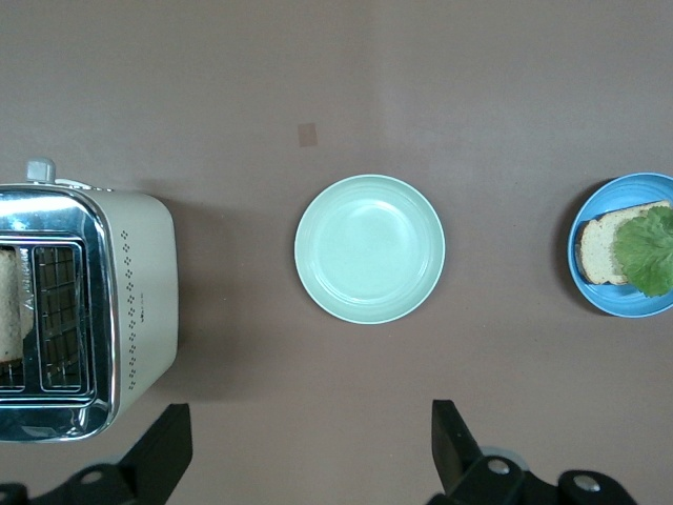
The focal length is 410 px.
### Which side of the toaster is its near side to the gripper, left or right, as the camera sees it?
right

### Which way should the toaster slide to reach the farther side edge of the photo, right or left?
right

